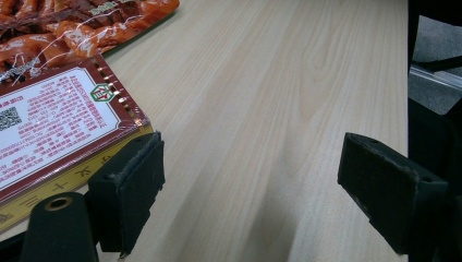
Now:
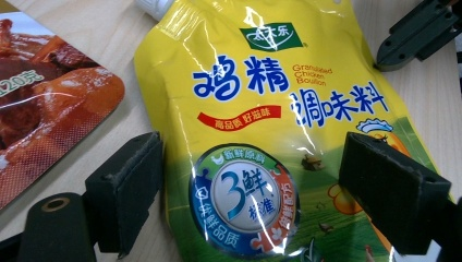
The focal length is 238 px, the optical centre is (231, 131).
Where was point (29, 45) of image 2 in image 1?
out of view
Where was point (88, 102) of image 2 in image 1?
[161, 8]
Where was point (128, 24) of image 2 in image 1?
out of view
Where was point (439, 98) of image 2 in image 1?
[389, 17]
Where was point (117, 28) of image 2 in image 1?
out of view
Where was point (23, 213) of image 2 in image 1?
[132, 50]
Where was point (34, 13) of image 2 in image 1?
out of view
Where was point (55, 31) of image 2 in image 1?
out of view
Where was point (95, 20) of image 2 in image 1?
out of view
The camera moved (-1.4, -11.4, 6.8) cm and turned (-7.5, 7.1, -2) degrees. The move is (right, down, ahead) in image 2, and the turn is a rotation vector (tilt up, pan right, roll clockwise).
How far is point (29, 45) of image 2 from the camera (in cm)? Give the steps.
Same point in image 1: out of view, so can't triangulate
Estimated depth ≈ 10.8 cm
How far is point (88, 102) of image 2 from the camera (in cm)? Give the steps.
Same point in image 1: (161, 8)
Lens distortion: small
With the camera's turn undone = (161, 8) rotated by (7.5, -7.1, 2) degrees = (125, -45)
Shift in y = -45 - 102 = -147 px
Pixels from centre = -45 - 131 = -176 px
Depth = (focal length · move down - pixels from centre · move ahead) / shift = (238 · (-11.4) - (-176) · 6.8) / (-147) = (-2713.2 - (-1196.8)) / (-147) = -1516.4 / (-147) = 10.3 cm
